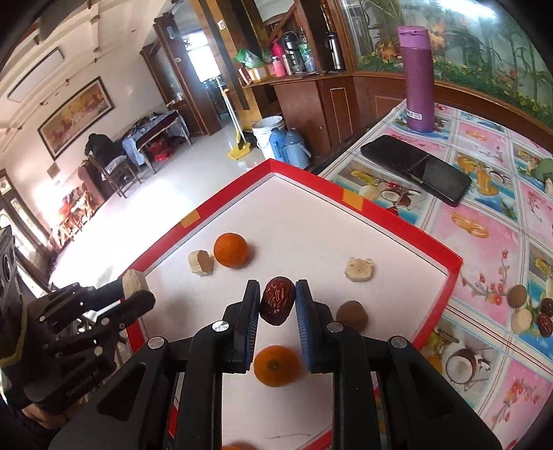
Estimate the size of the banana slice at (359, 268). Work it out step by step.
Real size ≈ 1.9 cm
Opposite edges: (358, 282), (361, 258)
Size in pixels = √((361 − 358)² + (282 − 258)²) = 24 px
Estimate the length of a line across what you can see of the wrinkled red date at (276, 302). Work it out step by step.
Real size ≈ 2.8 cm
Opposite edges: (269, 324), (285, 277)
Size in pixels = √((285 − 269)² + (324 − 277)²) = 50 px
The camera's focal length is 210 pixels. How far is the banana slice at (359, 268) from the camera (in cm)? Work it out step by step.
Distance = focal length × real size ÷ size in pixels = 210 × 1.9 ÷ 24 = 16.6 cm
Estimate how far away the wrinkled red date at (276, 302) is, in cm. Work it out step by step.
Distance = focal length × real size ÷ size in pixels = 210 × 2.8 ÷ 50 = 11.8 cm
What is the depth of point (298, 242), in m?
0.211
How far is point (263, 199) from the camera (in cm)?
26.7
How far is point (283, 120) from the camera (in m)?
1.681
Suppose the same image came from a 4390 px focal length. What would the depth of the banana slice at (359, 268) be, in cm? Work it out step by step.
Distance = focal length × real size ÷ size in pixels = 4390 × 1.9 ÷ 24 = 347.5 cm
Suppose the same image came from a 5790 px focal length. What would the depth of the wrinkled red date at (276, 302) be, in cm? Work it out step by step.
Distance = focal length × real size ÷ size in pixels = 5790 × 2.8 ÷ 50 = 324.2 cm
